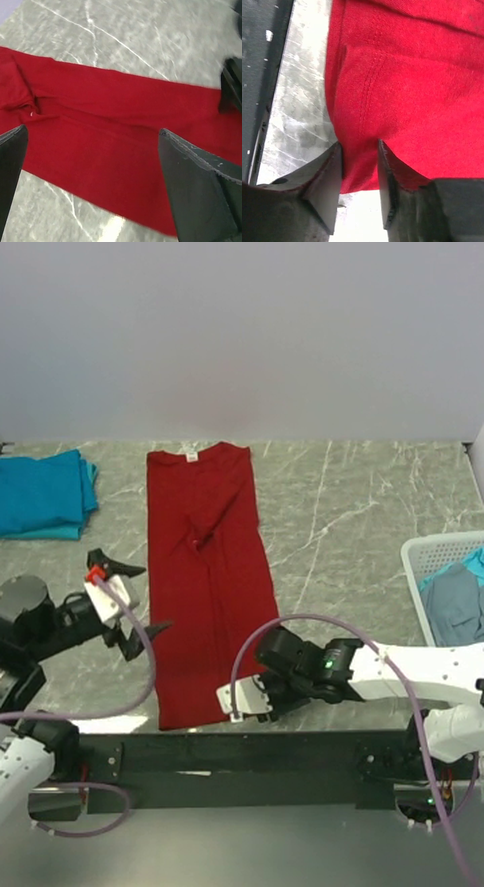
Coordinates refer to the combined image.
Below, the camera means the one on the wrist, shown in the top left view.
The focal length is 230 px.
What lateral correction lines the TCP up with the red strip at (108, 110)?
0.6 in to the right
how far ahead along the gripper direction is the red strip at (108, 110)
(a) 26.0 in
(b) 7.4 in
(c) 13.9 in
(d) 4.0 in
(b)
